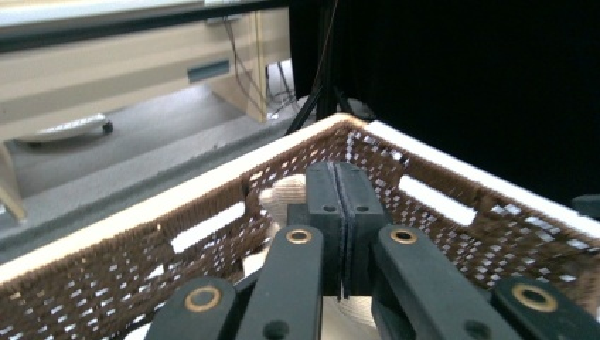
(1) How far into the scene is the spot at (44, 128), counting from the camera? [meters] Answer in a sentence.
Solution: The camera is separated from the spot at (44, 128) by 1.17 m.
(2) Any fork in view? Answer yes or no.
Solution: no
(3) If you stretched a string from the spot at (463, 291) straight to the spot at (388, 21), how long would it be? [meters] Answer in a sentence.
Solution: Measured in 3D, the distance from the spot at (463, 291) to the spot at (388, 21) is 1.51 m.
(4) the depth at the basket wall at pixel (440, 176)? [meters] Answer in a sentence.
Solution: Seen from the camera, the basket wall at pixel (440, 176) lies at a depth of 0.30 m.
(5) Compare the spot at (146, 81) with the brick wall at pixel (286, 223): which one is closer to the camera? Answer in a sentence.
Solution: No brick wall in view, so I can't say.
